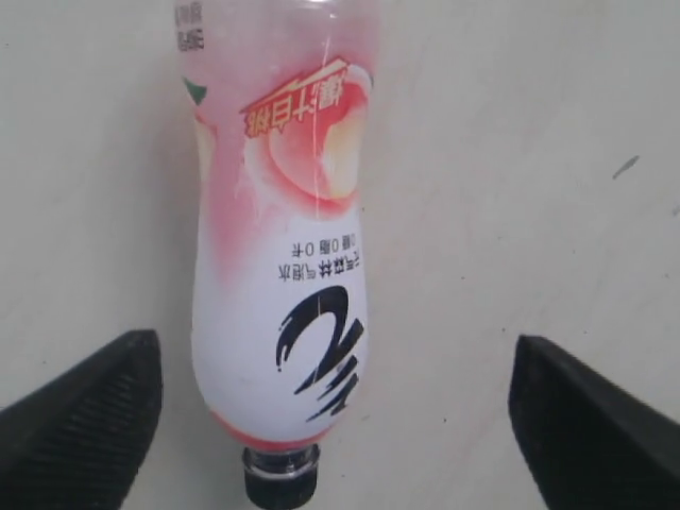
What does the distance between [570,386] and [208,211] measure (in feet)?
0.387

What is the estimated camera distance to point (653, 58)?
8.53 inches

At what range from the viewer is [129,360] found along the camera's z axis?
0.330 ft

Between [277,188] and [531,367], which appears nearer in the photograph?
[531,367]

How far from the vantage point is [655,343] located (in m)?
0.250

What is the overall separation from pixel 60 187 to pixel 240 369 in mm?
117

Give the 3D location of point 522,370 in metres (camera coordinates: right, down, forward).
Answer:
(0.040, 0.030, 0.114)

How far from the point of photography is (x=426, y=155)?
0.731 feet

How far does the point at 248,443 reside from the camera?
0.188 meters

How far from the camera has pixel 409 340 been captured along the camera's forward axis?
0.803 feet

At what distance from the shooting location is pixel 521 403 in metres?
0.114

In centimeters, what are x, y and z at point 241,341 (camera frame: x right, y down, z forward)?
(-3.1, 3.6, 17.0)

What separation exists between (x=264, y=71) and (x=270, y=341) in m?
0.083

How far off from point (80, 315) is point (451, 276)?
16.7 cm

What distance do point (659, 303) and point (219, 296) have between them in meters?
0.202

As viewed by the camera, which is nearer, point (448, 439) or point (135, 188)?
point (135, 188)

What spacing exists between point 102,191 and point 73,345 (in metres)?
0.073

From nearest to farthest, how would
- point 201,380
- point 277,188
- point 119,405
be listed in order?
point 119,405 → point 277,188 → point 201,380

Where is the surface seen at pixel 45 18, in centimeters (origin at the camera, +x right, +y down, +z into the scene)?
(-11.3, -8.2, 20.4)

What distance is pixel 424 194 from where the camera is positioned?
0.227 meters

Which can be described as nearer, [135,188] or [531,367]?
[531,367]

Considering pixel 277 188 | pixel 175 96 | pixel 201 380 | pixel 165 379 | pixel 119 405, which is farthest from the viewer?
pixel 165 379

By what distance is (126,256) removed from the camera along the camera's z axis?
0.229 meters
